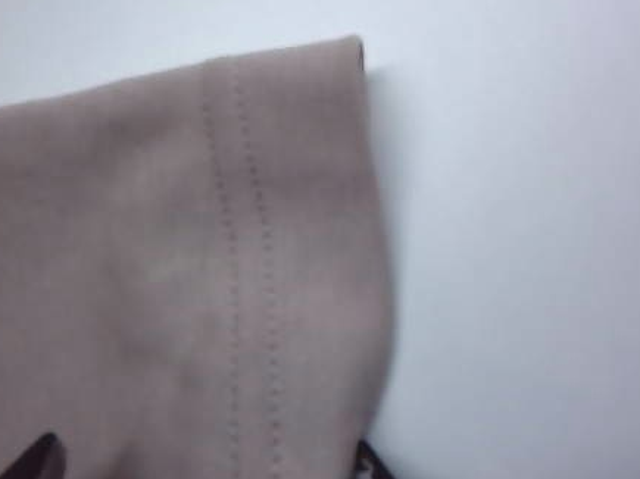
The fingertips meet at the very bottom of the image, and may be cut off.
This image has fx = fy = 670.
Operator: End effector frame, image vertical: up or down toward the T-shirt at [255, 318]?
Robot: Up
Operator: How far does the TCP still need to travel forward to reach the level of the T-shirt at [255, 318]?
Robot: Around 1.6 cm
